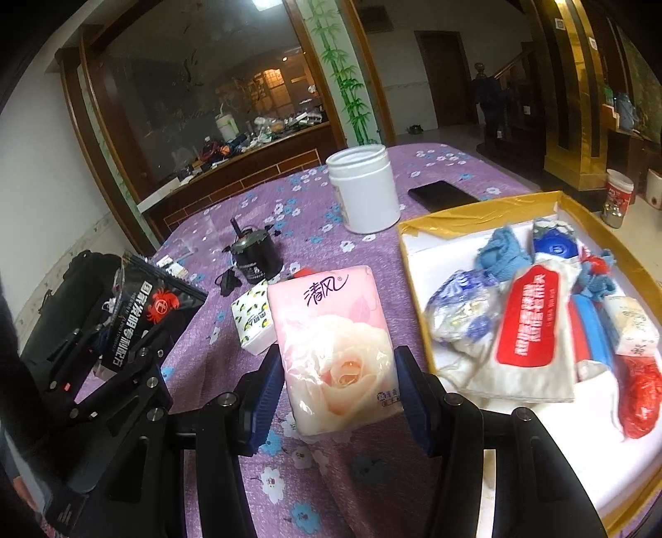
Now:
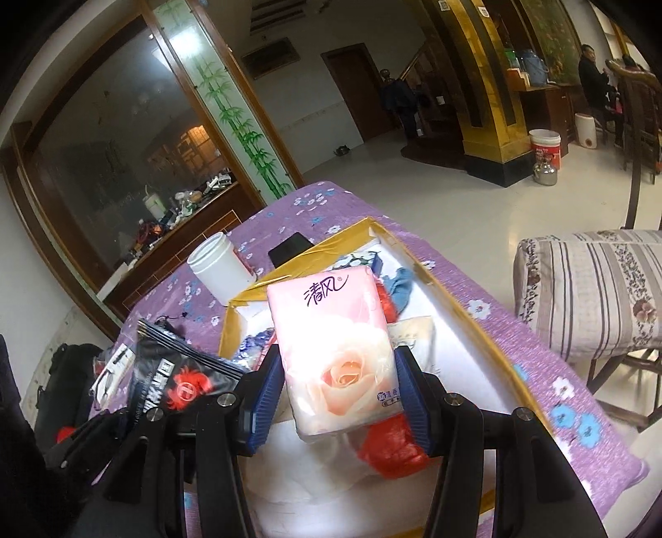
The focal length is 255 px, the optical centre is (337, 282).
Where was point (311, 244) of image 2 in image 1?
[474, 197]
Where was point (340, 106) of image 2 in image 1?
[424, 86]
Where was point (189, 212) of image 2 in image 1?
[268, 139]
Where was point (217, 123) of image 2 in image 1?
[320, 60]
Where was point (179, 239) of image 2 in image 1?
[249, 164]
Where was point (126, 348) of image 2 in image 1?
[172, 260]
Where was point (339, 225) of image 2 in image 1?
[498, 188]
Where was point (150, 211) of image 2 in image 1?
[220, 131]
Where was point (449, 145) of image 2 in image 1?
[527, 155]
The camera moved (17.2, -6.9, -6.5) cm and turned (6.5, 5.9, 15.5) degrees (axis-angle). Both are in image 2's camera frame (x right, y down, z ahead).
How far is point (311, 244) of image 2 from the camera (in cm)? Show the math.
Match in image 1: (474, 197)
Lens distortion: too large to triangulate
Depth by eye ≈ 42.4 cm
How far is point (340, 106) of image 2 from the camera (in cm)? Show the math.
Match in image 1: (424, 86)
Lens distortion: too large to triangulate
Depth by eye ≈ 369.6 cm
